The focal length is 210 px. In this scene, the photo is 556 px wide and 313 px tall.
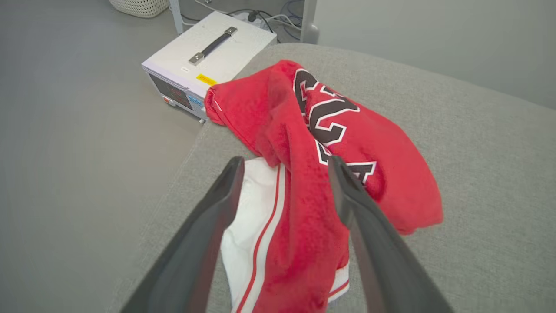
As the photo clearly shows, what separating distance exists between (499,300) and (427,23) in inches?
20.96

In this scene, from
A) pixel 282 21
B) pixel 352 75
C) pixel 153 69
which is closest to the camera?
pixel 352 75

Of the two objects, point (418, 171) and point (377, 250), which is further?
point (418, 171)

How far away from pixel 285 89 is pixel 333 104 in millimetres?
48

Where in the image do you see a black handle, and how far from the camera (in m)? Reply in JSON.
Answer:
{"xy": [209, 48], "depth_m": 0.630}

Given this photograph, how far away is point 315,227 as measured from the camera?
0.153 m

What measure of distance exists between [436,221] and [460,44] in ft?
1.703

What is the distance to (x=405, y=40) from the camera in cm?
51.8

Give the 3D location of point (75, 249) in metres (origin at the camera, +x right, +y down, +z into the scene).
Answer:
(-0.547, 0.272, 0.546)

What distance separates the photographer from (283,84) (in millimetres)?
214

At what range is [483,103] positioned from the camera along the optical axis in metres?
0.296

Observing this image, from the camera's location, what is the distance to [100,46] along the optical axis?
0.925m

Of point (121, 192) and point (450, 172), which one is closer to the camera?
point (450, 172)

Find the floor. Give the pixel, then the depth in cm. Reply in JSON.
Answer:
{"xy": [65, 131], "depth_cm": 71.5}

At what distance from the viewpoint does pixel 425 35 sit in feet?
1.611

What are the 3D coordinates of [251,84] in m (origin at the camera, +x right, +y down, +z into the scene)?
(-0.036, -0.087, 0.287)

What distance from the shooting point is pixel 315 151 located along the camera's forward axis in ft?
0.505

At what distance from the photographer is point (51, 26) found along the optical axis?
1.001 metres

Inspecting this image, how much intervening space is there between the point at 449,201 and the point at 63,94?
120.0 cm
